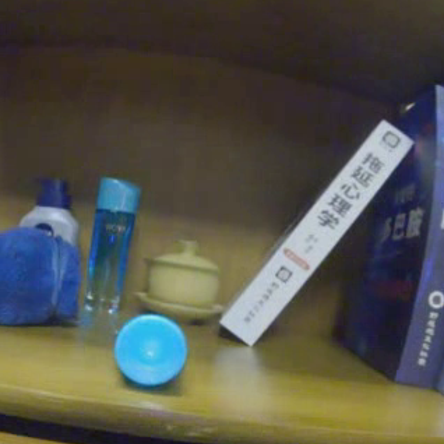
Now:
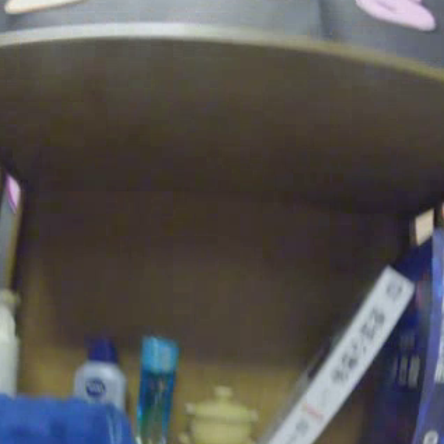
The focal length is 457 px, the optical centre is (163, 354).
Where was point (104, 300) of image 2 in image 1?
[59, 152]
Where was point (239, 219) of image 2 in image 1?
[218, 80]
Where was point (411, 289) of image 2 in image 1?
[409, 142]
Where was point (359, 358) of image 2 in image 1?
[352, 202]
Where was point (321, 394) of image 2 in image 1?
[307, 239]
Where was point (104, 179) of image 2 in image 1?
[75, 31]
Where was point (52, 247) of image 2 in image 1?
[9, 99]
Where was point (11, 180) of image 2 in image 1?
out of view
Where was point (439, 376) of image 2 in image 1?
out of view
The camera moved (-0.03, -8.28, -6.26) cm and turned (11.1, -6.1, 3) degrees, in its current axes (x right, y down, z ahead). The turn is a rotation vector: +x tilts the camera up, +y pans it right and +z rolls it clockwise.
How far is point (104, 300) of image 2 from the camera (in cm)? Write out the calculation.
Match in image 1: (59, 152)
Lens distortion: too large to triangulate
Depth ≈ 57.2 cm
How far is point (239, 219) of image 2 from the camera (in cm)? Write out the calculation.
Match in image 1: (218, 80)
Lens distortion: too large to triangulate
Depth ≈ 56.1 cm
